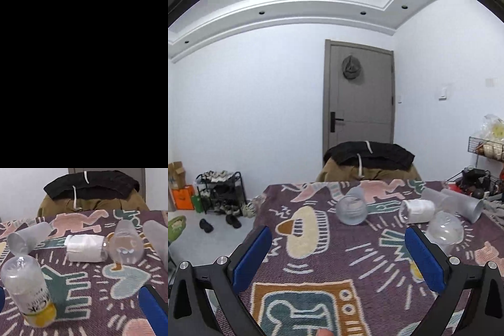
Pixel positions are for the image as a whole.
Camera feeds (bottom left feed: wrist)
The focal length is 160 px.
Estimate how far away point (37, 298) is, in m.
0.222
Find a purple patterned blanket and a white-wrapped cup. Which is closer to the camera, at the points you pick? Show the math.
Purple patterned blanket: at (89, 321), depth ≈ 25.5 cm
White-wrapped cup: at (86, 249), depth ≈ 37.6 cm
Comparison: 25.5 < 37.6
Answer: purple patterned blanket
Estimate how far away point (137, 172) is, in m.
1.632
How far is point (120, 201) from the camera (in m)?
0.704
